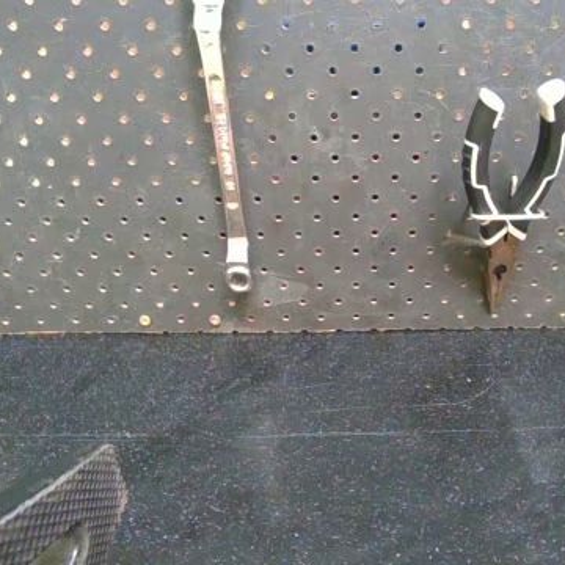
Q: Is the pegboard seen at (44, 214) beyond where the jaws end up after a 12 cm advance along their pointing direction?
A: yes
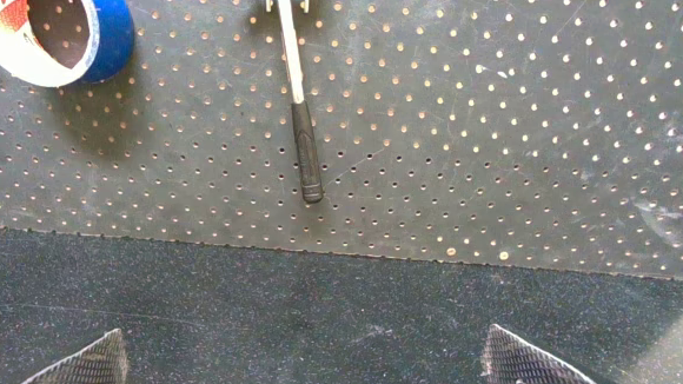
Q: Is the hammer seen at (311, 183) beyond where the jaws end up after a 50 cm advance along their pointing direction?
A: no
